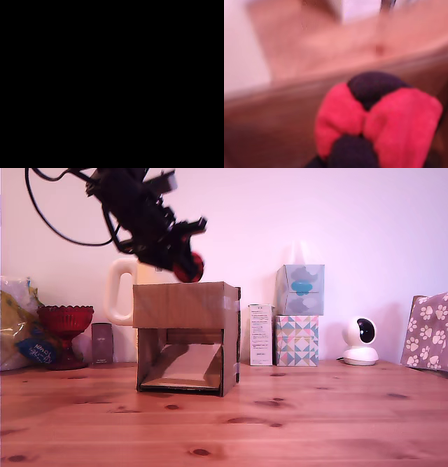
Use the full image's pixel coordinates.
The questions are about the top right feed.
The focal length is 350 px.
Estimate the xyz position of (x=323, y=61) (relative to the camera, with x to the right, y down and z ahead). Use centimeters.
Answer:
(-1.4, -2.6, 39.7)

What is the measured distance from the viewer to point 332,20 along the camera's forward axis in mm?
434

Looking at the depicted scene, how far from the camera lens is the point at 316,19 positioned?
436mm

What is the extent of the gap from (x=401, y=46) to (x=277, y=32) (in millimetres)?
148

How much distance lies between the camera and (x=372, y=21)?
430mm

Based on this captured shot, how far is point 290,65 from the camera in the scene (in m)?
0.396

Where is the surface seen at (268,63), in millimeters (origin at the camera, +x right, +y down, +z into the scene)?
(-76, -24, 398)

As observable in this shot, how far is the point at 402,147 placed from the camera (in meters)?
0.088

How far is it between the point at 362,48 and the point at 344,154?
1.056 ft

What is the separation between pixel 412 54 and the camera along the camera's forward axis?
0.398m

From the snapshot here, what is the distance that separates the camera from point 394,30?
421mm

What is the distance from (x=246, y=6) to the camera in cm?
45.2

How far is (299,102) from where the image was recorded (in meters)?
0.196

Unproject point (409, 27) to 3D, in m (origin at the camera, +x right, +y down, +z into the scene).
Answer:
(0.089, -0.069, 0.423)
